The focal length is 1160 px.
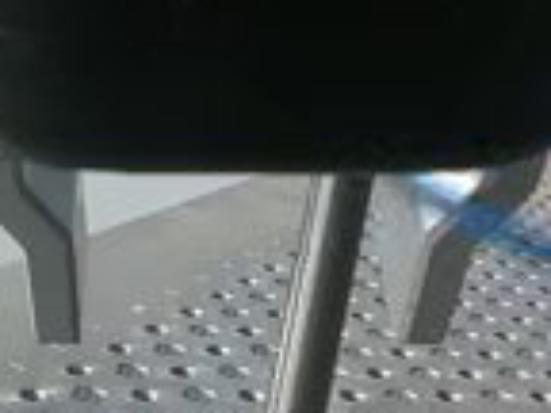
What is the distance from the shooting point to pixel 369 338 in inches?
13.62

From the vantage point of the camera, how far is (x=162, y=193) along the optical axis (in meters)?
1.321

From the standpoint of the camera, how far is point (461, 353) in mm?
348

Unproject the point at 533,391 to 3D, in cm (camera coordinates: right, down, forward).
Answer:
(7.1, 5.1, 32.9)

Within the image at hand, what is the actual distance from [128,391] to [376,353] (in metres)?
0.084

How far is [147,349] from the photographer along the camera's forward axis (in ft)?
1.017

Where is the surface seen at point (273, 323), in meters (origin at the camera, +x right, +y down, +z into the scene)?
(-0.001, 0.035, 0.347)

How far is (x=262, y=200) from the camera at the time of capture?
18.87 inches

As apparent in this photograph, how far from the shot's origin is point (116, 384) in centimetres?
28.7

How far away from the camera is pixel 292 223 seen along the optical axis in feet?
1.499

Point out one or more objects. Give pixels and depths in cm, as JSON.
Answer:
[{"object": "upright post", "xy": [308, 342], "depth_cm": 22.3}]

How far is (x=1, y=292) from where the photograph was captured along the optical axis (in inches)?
13.14
